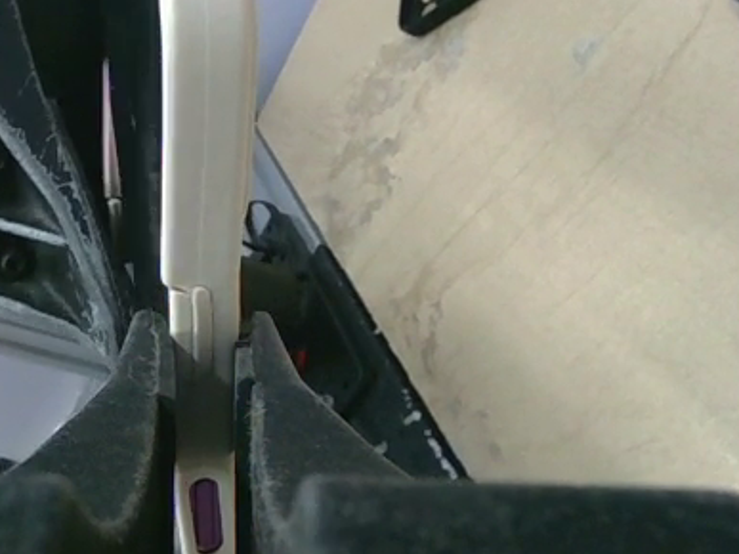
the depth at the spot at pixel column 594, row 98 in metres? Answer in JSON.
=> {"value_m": 0.388}
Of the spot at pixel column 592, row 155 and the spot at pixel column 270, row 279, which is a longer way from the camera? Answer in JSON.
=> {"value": "spot at pixel column 270, row 279"}
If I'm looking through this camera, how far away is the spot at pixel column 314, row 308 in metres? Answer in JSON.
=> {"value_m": 0.519}
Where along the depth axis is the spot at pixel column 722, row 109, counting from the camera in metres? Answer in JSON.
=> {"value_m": 0.333}
